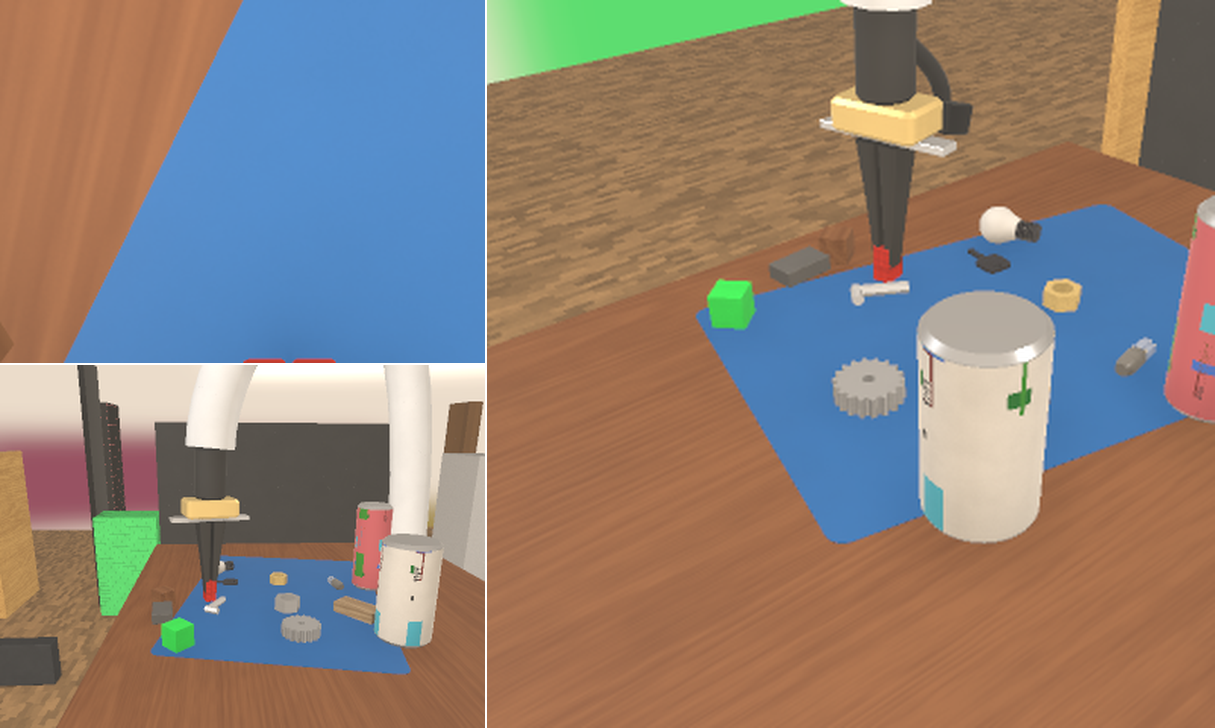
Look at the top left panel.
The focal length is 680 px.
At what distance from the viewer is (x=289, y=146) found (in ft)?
0.35

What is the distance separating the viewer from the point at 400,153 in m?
0.10

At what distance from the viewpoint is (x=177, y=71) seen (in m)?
0.10

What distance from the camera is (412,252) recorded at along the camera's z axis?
110 millimetres

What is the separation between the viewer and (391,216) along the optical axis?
4.26 inches

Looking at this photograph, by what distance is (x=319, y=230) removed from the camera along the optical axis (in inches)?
4.33

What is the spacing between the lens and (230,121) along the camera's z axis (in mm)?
106

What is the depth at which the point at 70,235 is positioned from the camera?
4.51 inches

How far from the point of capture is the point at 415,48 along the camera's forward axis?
10.0 centimetres
